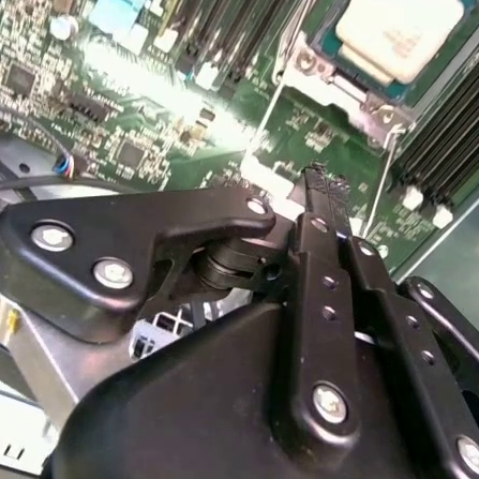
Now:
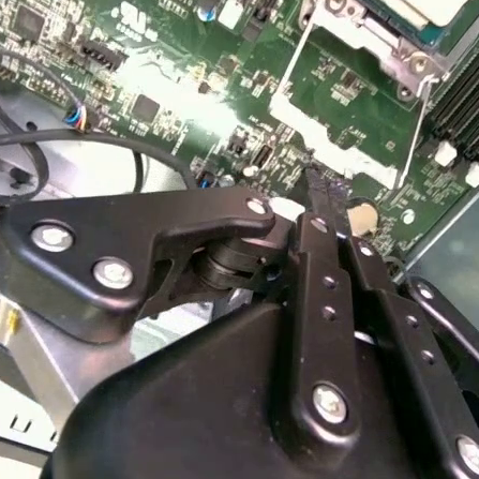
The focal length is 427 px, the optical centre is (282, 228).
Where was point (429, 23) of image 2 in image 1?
[394, 80]
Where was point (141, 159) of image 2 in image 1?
hidden
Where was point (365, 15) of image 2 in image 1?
[335, 73]
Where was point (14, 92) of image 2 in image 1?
[7, 138]
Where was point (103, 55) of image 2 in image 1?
[90, 108]
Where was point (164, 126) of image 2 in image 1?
[149, 170]
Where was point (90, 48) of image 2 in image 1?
[77, 104]
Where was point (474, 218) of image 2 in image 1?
[442, 255]
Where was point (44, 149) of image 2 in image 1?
[35, 191]
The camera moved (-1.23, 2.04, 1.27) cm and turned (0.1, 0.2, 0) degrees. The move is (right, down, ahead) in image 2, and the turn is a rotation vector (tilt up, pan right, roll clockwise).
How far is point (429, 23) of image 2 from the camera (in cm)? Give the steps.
In image 1: (394, 80)
Lens distortion: small
Without the rotation = (394, 80) rotated by (-0.1, -0.2, 0) degrees = (392, 81)
Parallax in y = 81 - 23 = 58 px
Pixels from centre = 81 - 228 = -147 px
Depth = (focal length * move down - pixels from centre * move ahead) / parallax = (427 * 2.04 - (-147) * 1.27) / 58 = (871.08 - (-186.69)) / 58 = 1057.77 / 58 = 18.2 cm
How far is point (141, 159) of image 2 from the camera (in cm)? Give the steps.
In image 1: hidden, so can't triangulate
Depth by eye ~ 22.3 cm
